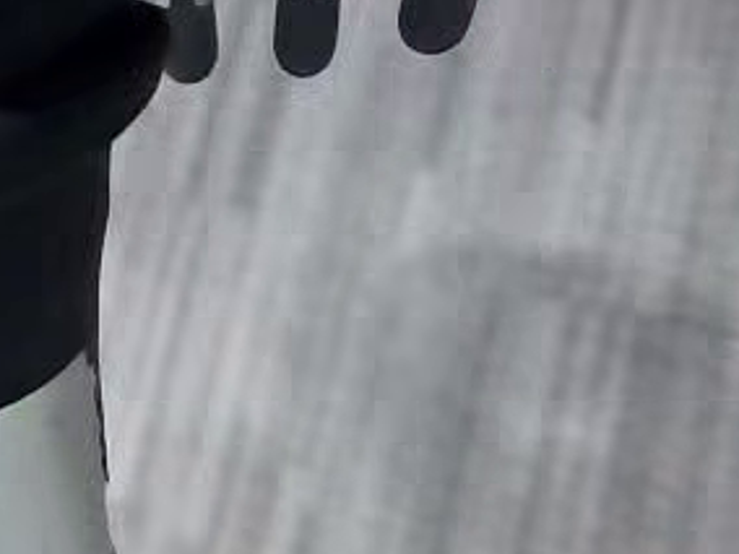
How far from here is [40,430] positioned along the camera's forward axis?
75 millimetres

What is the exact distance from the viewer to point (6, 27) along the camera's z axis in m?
0.046

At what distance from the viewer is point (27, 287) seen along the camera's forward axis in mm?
62

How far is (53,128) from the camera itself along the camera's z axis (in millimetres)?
52

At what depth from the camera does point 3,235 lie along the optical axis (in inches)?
2.21
